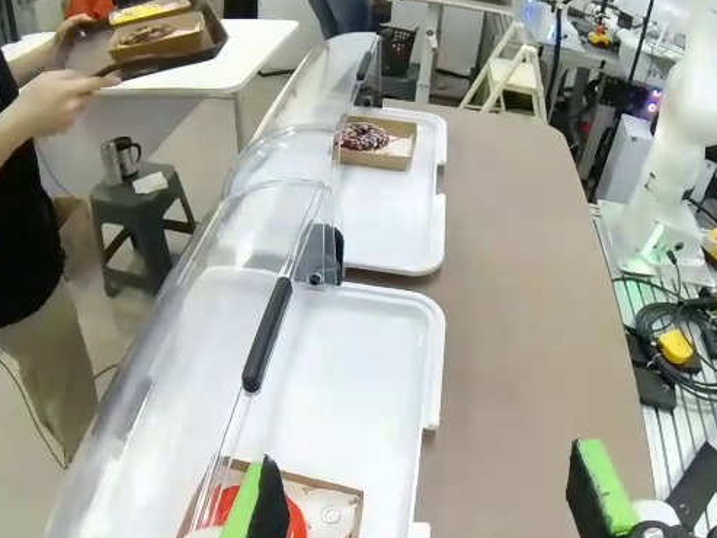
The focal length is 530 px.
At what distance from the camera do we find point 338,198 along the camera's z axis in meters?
0.78

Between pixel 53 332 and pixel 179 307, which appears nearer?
pixel 179 307

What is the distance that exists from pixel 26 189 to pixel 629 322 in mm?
998

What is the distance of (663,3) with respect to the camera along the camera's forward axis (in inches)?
73.08

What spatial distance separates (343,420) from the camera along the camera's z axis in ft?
1.67

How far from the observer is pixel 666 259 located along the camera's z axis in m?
0.92

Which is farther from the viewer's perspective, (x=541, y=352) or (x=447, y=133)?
(x=447, y=133)

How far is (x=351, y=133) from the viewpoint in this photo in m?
0.87

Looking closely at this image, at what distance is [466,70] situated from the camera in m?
3.20

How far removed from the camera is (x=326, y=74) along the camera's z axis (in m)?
0.72

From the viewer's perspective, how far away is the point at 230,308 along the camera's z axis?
0.39 metres

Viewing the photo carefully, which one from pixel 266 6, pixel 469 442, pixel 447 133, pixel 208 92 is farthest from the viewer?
pixel 266 6

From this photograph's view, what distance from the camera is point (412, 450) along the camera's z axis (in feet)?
1.59

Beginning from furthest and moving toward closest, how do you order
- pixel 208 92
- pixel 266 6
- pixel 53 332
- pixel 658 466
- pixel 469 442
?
pixel 266 6, pixel 208 92, pixel 53 332, pixel 658 466, pixel 469 442

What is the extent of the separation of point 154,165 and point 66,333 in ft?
3.47

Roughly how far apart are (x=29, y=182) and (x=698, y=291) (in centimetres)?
118.6

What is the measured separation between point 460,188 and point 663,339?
1.391ft

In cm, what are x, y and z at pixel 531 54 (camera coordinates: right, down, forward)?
(56.7, -72.2, 159.6)

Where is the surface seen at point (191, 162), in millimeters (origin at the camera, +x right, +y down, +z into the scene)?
(-843, -546, 2543)

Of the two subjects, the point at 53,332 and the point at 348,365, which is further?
the point at 53,332

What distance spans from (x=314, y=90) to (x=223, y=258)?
0.34 meters

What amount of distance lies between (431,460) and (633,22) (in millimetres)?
2308

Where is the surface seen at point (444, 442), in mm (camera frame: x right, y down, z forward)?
(85, 173, 502)
